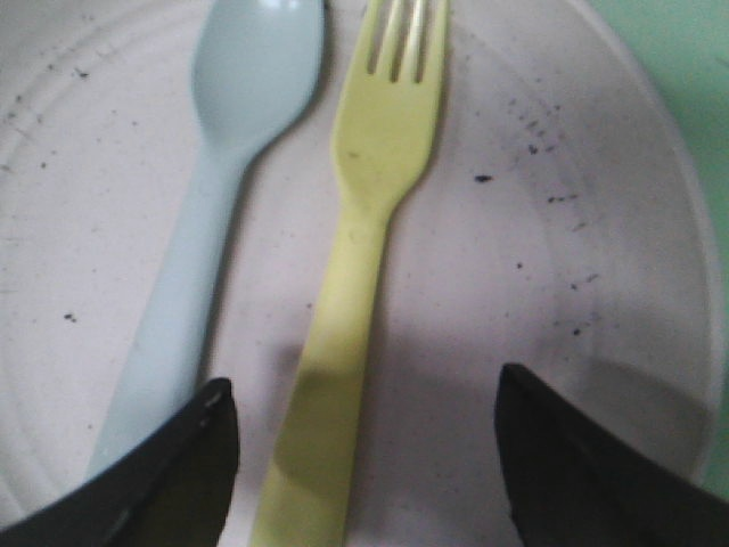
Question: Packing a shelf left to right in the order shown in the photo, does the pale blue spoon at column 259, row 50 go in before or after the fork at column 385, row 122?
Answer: Before.

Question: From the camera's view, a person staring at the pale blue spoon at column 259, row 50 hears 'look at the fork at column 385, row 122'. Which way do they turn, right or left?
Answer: Right.

